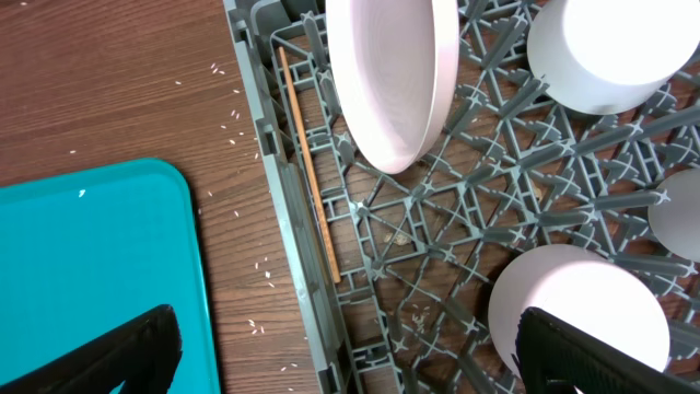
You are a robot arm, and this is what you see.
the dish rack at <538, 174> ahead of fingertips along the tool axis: 23.8 centimetres
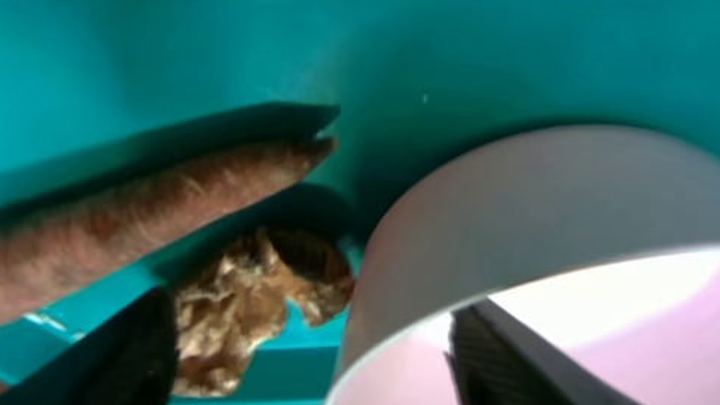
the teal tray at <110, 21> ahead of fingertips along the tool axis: 3.2 centimetres
